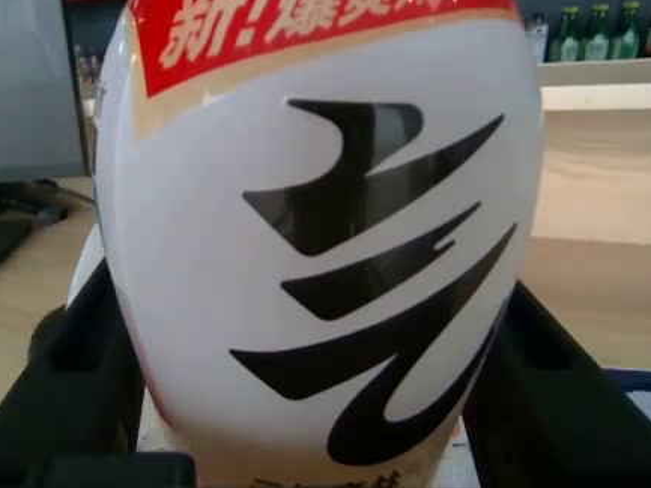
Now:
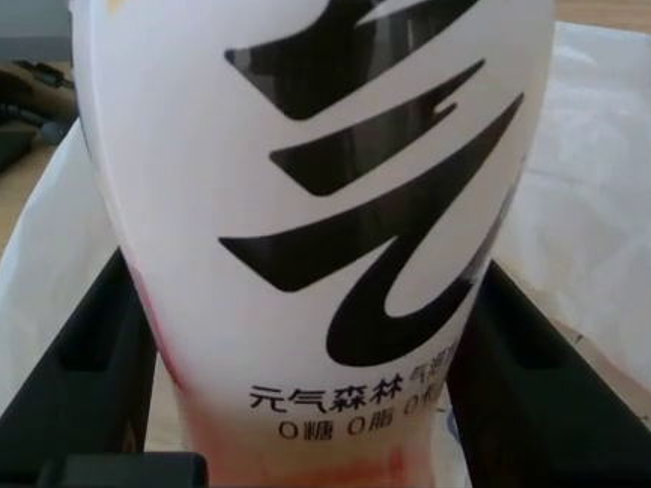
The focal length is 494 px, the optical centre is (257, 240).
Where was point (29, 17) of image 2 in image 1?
[37, 154]
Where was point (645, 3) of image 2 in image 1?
hidden
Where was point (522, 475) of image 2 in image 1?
on the gripper
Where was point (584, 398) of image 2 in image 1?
on the gripper
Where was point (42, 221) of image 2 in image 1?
[80, 276]
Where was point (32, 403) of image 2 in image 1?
on the gripper
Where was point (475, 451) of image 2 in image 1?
on the gripper
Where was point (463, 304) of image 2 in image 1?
on the gripper
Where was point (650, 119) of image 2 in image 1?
hidden
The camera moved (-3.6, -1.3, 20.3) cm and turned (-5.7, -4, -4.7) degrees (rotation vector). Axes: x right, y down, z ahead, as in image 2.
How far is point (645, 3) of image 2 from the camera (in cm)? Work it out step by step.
Match in image 1: hidden, so can't triangulate
Depth by eye ≈ 29.9 cm
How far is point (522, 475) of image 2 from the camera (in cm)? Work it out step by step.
Match in image 1: it moves with the camera, so can't triangulate
Depth by eye ≈ 7.2 cm
